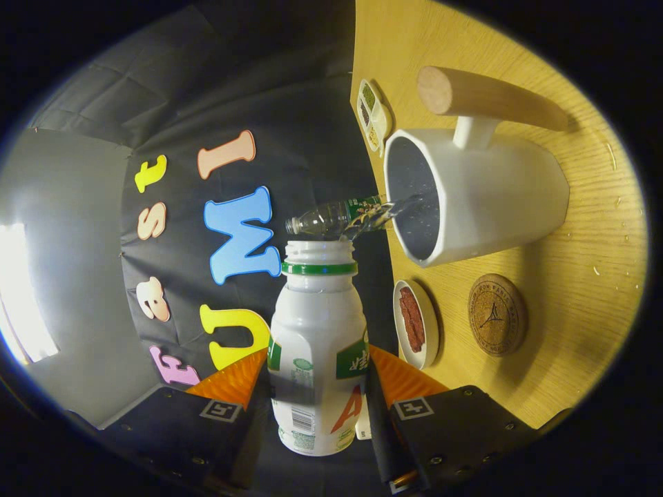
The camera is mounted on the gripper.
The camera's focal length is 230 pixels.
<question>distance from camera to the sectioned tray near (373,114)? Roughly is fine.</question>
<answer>Depth: 47 centimetres.</answer>
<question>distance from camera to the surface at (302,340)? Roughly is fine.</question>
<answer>Depth: 9 centimetres.</answer>
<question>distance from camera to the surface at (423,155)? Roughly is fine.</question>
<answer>Depth: 9 centimetres.</answer>
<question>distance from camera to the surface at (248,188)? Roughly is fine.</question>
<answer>Depth: 78 centimetres.</answer>
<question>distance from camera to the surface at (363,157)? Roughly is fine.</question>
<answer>Depth: 75 centimetres.</answer>
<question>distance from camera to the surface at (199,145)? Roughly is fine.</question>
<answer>Depth: 82 centimetres.</answer>
